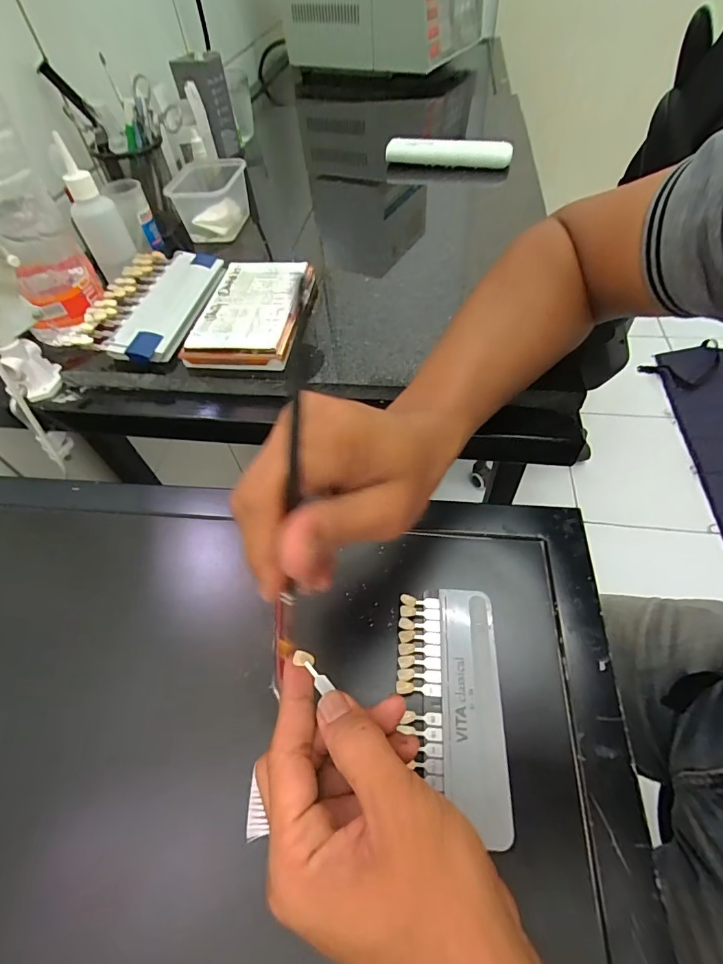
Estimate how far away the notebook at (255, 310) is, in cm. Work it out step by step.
Edges: (184, 364), (312, 269)
Actual size: about 15.4 cm
Apparent size = sqrt((312 - 184)^2 + (364 - 269)^2) = 159 px
Focal length: about 430 px
Distance = focal length * actual size / apparent size = 430 * 15.4 / 159 = 41.6 cm
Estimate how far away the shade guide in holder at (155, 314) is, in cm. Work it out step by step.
Edges: (68, 344), (223, 261)
Actual size: about 17.9 cm
Apparent size = sqrt((223 - 68)^2 + (344 - 261)^2) = 176 px
Distance = focal length * actual size / apparent size = 430 * 17.9 / 176 = 43.7 cm
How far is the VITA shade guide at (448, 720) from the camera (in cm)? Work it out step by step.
Edges: (462, 591), (490, 852)
Actual size: about 17.4 cm
Apparent size = sqrt((490 - 462)^2 + (852 - 591)^2) = 262 px
Distance = focal length * actual size / apparent size = 430 * 17.4 / 262 = 28.6 cm
